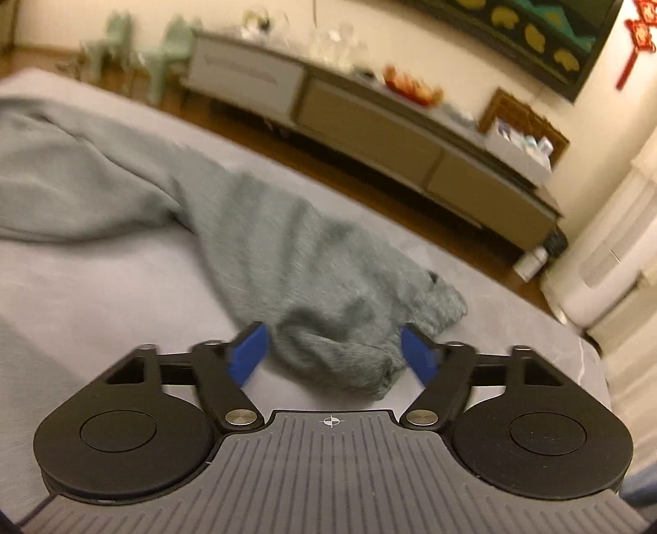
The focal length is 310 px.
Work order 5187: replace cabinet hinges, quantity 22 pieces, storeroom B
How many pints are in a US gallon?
8 pints
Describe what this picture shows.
A black and grey gripper with blue fingertips is in front of a crumpled grey cloth on a pale surface, with a long low cabinet and a wall-mounted screen behind.
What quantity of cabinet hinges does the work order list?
The work order lists 22 pieces.
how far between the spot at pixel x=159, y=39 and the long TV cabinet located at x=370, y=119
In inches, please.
62.6 inches
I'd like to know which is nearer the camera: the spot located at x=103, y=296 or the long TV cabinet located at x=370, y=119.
The spot located at x=103, y=296
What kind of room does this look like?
It looks like a living room in a home.
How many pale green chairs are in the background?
There are two pale green chairs in the background.
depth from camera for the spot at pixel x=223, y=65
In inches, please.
41.2 inches
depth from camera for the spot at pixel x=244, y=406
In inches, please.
2.4 inches
